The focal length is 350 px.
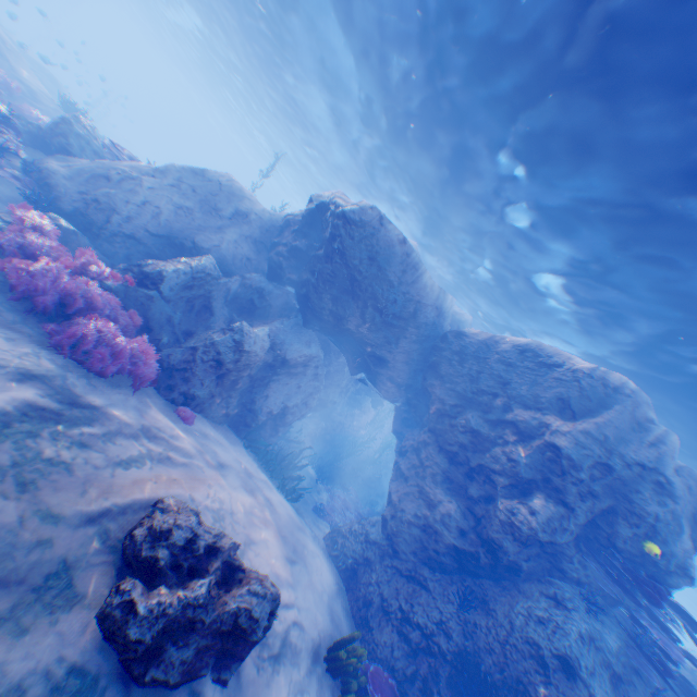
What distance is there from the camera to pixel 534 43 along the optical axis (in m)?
7.37

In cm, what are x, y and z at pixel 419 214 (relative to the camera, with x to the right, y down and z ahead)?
(384, -725, 1878)

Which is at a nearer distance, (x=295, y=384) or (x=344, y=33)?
(x=295, y=384)

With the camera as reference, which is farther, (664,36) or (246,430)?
(246,430)

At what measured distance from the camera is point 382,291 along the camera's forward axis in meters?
9.82

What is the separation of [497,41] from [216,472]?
36.7 ft

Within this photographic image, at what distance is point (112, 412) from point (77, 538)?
2.33 metres

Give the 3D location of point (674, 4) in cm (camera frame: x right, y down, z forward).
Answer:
(494, -521, 528)

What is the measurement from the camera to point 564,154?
344 inches

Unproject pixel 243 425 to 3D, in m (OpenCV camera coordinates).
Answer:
(-3.17, 2.32, 10.51)

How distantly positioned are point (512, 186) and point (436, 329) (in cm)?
523

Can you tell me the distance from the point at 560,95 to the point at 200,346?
9.86m

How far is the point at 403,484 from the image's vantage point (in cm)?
1054

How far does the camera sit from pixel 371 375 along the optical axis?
38.8 feet

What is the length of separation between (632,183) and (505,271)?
25.7 feet

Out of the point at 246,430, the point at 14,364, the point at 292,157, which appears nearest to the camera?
the point at 14,364

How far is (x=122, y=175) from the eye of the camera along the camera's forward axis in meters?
9.90

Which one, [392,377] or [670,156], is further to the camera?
[392,377]

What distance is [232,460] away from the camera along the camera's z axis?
7.81 m

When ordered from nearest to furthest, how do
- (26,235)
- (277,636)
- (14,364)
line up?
(14,364), (277,636), (26,235)

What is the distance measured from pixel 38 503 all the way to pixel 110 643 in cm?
159

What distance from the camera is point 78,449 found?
14.9 feet

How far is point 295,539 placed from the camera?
7.42m
